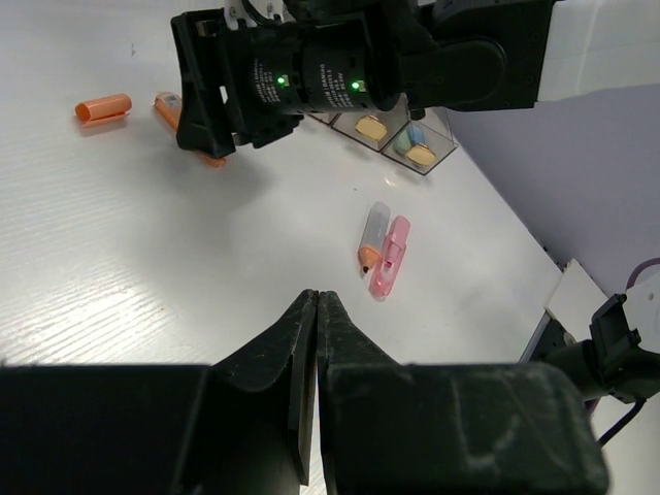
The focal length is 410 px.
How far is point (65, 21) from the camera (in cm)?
36.7
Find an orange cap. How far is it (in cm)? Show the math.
Position in the image: (108, 108)
Edges: (77, 116), (131, 103)
Apparent size = √((131 - 77)² + (116 - 103)²) = 56 px
True size ≈ 4.2 cm
Depth = focal length × true size / apparent size = 410 × 4.2 / 56 = 30.8 cm
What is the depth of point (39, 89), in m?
0.320
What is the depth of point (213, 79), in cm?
28.8
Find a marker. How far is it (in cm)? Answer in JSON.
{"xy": [374, 234], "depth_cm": 44.3}
